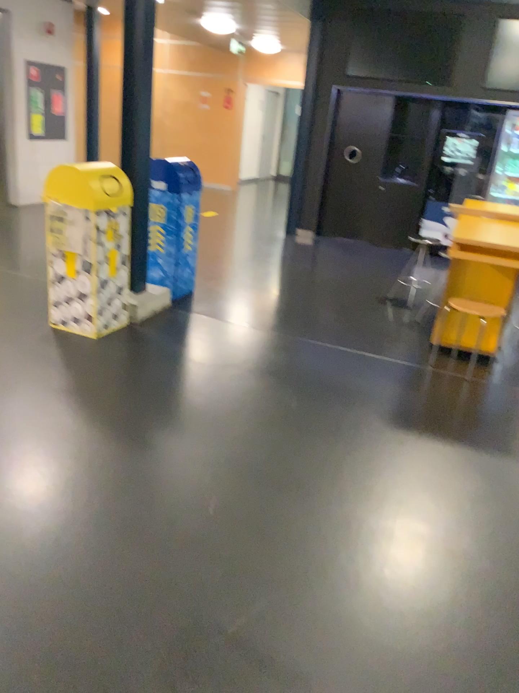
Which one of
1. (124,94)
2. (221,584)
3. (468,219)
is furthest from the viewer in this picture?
(124,94)

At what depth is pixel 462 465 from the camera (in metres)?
2.77

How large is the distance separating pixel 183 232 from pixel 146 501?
8.93 ft

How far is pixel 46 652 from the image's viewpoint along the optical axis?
1.60 m

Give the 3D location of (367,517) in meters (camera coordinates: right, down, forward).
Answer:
(0.44, 0.72, 2.32)

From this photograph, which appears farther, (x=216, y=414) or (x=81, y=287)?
(x=81, y=287)

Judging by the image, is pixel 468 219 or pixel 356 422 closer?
pixel 356 422

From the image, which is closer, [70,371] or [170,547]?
[170,547]

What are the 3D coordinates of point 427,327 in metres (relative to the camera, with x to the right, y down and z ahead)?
(1.37, -0.09, 4.67)

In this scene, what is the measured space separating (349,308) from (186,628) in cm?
348

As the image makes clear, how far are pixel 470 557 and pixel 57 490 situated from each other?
162 centimetres

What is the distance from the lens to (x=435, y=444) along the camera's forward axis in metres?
2.94

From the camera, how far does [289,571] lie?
2.00 m

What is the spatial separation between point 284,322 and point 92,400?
1.82 metres

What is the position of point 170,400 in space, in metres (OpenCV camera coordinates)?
(-0.47, 0.33, 3.06)

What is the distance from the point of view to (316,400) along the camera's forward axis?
325 centimetres

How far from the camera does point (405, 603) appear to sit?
6.28 feet

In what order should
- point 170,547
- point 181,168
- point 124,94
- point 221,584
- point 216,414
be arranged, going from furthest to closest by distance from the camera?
point 181,168 > point 124,94 > point 216,414 > point 170,547 > point 221,584

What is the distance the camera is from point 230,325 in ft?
13.9

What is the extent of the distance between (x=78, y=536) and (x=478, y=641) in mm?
1375

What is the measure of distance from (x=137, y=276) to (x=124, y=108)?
113cm

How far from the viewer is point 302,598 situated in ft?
6.19

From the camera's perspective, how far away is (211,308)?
4.52m
